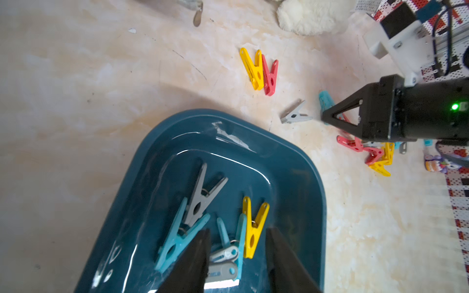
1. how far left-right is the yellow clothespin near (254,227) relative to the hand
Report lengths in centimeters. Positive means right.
1.9
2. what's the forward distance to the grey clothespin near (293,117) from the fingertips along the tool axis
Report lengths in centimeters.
16.7
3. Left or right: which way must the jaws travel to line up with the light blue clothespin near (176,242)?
left
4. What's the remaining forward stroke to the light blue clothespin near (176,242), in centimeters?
2.8
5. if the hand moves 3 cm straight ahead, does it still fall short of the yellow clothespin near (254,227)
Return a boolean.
True
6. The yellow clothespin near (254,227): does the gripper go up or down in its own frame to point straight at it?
down
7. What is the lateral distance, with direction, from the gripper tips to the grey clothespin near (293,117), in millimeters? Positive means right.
83
